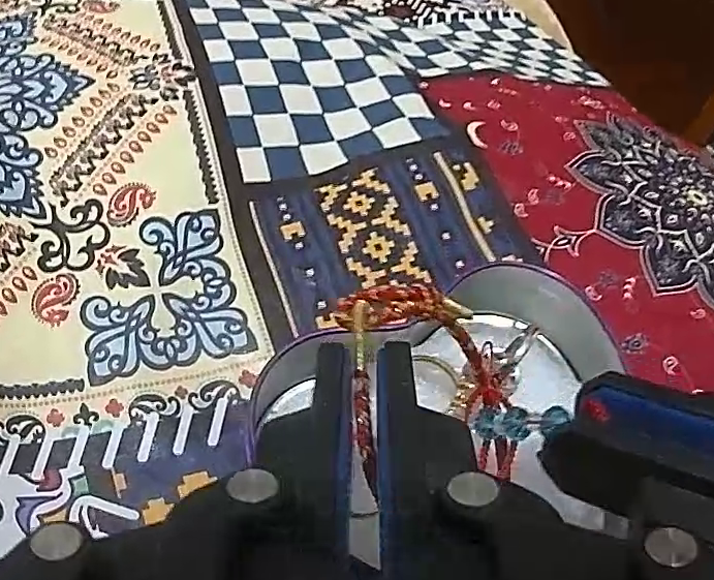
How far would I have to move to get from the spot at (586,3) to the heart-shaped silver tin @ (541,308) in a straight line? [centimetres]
Roughly 180.5 cm.
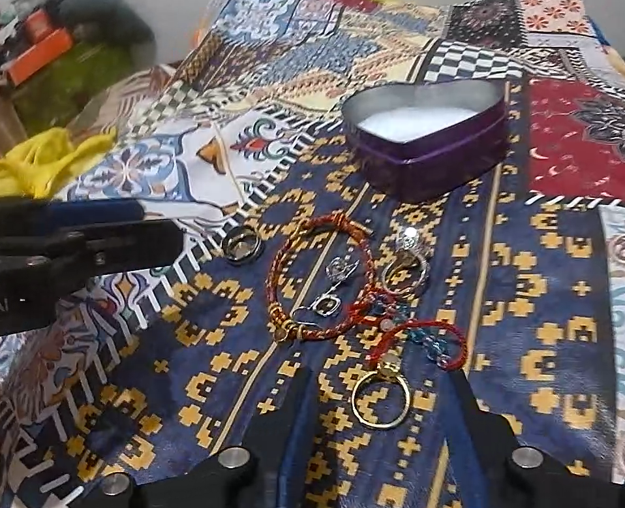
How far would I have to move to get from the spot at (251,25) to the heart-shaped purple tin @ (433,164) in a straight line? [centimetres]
Roughly 57.6 cm.
